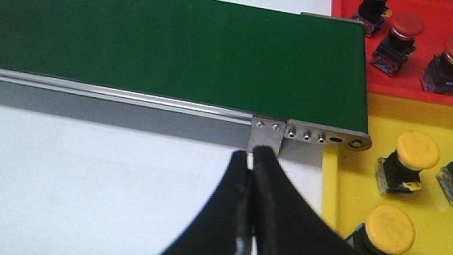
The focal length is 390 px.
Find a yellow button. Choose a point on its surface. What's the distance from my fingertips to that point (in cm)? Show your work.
Where the fingertips would meet: at (258, 180), depth ≈ 11.7 cm
Yellow button: at (389, 227), depth ≈ 30.7 cm
Forward = object depth - fingertip depth = 30.7 - 11.7 = 19.0 cm
Right of the fingertips ≈ 10.6 cm
Down from the fingertips ≈ 8.8 cm
Total distance = √(forward² + right² + down²) = √(19.0² + 10.6² + 8.8²) = 23.5 cm
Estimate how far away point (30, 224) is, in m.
0.36
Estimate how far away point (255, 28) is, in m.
0.44
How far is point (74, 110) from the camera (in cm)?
44.2
